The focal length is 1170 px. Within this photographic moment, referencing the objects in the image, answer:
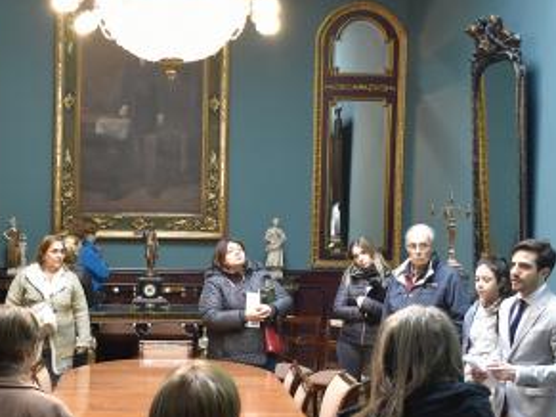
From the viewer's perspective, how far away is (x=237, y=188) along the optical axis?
11698mm

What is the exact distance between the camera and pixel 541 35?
26.4 feet

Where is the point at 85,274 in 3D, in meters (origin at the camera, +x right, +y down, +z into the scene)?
(-1.74, 0.59, 10.42)

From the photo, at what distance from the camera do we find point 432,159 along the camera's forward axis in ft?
35.4

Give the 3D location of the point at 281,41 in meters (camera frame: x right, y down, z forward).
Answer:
(0.03, -1.66, 11.71)

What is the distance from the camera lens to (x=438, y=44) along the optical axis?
10738mm

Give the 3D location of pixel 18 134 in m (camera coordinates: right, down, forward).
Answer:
(-2.56, -0.73, 11.39)

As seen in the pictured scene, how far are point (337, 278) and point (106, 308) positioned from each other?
2.44 metres

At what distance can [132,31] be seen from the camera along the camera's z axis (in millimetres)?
5731

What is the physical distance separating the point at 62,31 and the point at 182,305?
9.60 feet

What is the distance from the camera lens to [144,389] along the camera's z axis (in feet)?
19.4

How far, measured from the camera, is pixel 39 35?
37.4 feet

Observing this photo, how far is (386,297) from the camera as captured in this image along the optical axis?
756 cm

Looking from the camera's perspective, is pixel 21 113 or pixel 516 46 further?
pixel 21 113

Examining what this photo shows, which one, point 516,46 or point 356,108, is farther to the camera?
point 356,108

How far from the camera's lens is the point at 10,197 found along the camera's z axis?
11376 millimetres

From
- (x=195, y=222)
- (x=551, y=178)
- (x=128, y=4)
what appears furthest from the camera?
(x=195, y=222)

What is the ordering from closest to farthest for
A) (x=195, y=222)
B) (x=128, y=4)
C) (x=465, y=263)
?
1. (x=128, y=4)
2. (x=465, y=263)
3. (x=195, y=222)

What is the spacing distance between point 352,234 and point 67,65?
3271 mm

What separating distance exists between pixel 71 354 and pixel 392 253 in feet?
14.7

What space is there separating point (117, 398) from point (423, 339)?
310 centimetres

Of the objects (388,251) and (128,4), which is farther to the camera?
(388,251)

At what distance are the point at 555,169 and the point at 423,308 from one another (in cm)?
503
